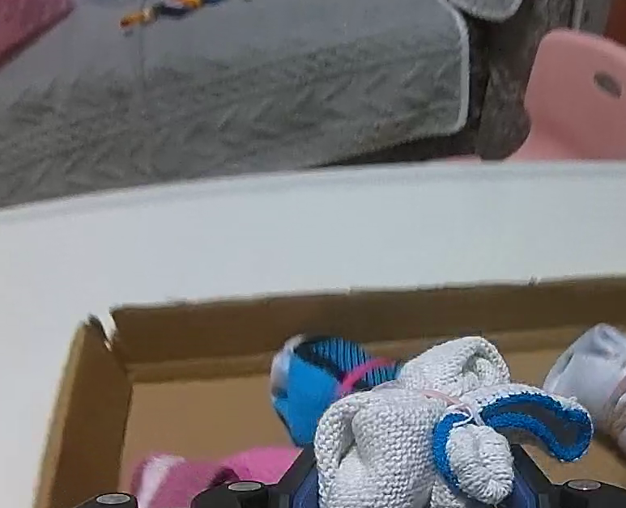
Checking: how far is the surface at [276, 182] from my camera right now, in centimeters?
45.7 cm
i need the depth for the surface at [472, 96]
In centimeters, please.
109.4 cm
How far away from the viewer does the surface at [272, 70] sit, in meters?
1.012 m
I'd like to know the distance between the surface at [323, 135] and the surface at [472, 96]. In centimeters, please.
28.8 cm
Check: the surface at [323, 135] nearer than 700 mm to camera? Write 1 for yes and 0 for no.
0
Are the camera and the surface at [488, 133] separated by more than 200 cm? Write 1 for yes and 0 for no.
0
